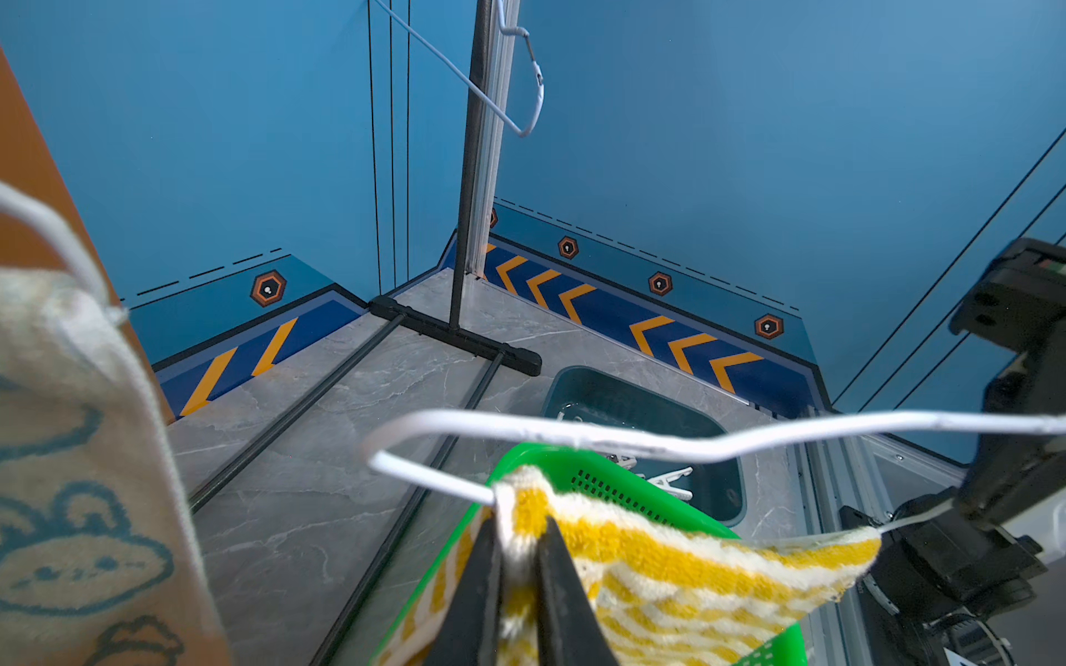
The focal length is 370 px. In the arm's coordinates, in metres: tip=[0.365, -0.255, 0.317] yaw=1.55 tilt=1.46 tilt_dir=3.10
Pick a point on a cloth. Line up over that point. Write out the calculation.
Cloth: at (664, 565)
Spot straight below the gripper: (522, 538)
Offset right in the picture ≈ 0.053 m
Offset up in the picture ≈ 0.011 m (measured parallel to the ground, though from here the point appears below the landing spot)
Picture right, in the arm's axes = (cos(yaw), sin(yaw)) = (cos(1.55), sin(1.55)) = (0.021, 1.000)
Picture up, in the arm's axes = (-sin(yaw), cos(yaw)) = (-1.000, 0.021)
Move = offset right × picture right + offset up × picture up = 0.053 × (0.021, 1.000) + 0.011 × (-1.000, 0.021) = (-0.010, 0.053) m
Goal = tip + move = (0.365, -0.255) + (-0.010, 0.053) = (0.355, -0.202) m
Length of the move = √((-0.010)² + 0.053²) = 0.054 m
Lined up before the move (within 0.02 m)? 0.054 ≥ 0.02, so no
